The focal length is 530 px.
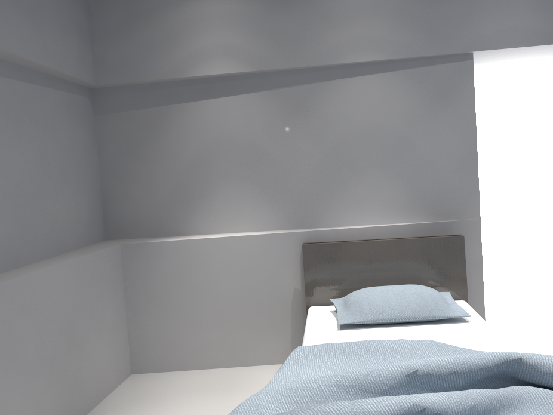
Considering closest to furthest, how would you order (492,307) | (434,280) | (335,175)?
(434,280) < (335,175) < (492,307)

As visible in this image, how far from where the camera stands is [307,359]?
2338mm

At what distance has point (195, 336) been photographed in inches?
142

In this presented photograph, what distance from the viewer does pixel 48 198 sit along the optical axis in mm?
3114

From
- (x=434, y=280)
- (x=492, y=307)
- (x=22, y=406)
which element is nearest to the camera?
(x=22, y=406)

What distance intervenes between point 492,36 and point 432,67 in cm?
41

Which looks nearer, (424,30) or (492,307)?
(424,30)

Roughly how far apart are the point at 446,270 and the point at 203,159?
180 cm

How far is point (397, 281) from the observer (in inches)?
135

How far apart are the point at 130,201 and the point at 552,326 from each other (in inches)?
129

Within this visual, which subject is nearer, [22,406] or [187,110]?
[22,406]

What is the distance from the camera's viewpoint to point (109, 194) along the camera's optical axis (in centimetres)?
383

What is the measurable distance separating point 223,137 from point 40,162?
122cm

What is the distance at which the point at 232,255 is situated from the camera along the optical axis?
3.57 meters

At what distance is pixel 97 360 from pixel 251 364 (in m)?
1.02

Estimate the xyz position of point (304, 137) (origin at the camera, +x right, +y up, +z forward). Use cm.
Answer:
(20, 48, 365)

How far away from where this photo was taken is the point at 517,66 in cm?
418

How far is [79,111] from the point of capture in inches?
141

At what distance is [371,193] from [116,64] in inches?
77.4

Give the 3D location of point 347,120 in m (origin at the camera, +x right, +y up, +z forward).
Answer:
(0.48, 0.59, 3.61)

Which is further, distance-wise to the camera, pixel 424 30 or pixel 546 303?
pixel 546 303

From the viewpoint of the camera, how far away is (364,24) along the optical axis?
11.5ft

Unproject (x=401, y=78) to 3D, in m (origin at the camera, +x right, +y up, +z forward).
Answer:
(0.84, 0.86, 3.55)
